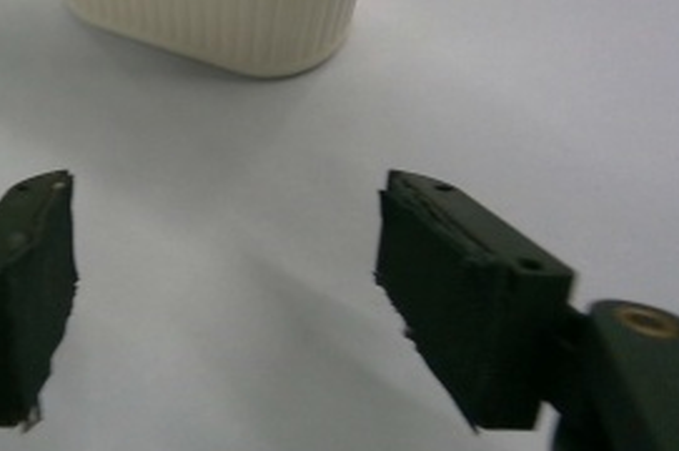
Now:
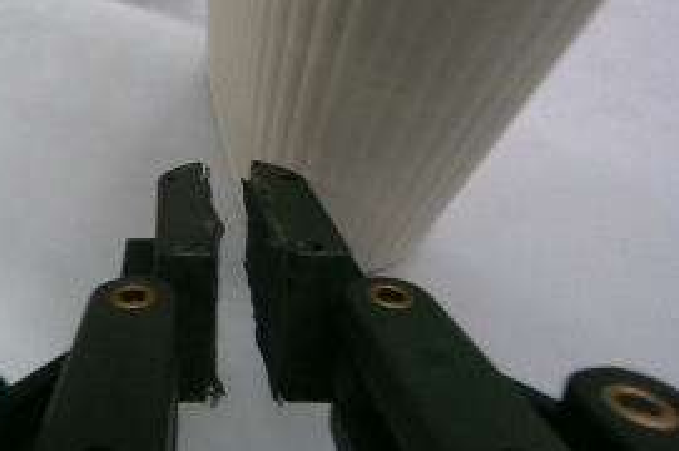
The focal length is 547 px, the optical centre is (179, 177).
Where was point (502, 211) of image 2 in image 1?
[610, 58]
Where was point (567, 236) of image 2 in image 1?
[674, 80]
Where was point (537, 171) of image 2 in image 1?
[647, 28]
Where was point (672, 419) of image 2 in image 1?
on the gripper
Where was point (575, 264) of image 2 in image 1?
out of view
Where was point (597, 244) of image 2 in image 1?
out of view
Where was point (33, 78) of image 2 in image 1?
out of view
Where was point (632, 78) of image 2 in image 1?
out of view
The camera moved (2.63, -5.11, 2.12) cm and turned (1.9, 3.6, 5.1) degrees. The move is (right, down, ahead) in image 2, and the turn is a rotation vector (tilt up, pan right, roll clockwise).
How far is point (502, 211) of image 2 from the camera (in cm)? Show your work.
Same point in image 1: (610, 58)
Lens distortion: small
Without the rotation = (610, 58) rotated by (-1.9, -3.6, -5.1) degrees = (543, 47)
Parallax in y = 47 - 211 = -164 px
Pixels from centre = 47 - 177 = -130 px
Depth = (focal length · move down - pixels from centre · move ahead) / parallax = (547 · (-5.11) - (-130) · 2.12) / (-164) = (-2795.17 - (-275.6)) / (-164) = -2519.57 / (-164) = 15.4 cm
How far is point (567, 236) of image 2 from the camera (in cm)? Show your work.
Same point in image 1: (674, 80)
Lens distortion: small
Without the rotation = (674, 80) rotated by (-1.9, -3.6, -5.1) degrees = (603, 64)
Parallax in y = 64 - 236 = -172 px
Pixels from centre = 64 - 177 = -113 px
Depth = (focal length · move down - pixels from centre · move ahead) / parallax = (547 · (-5.11) - (-113) · 2.12) / (-172) = (-2795.17 - (-239.56)) / (-172) = -2555.61 / (-172) = 14.9 cm
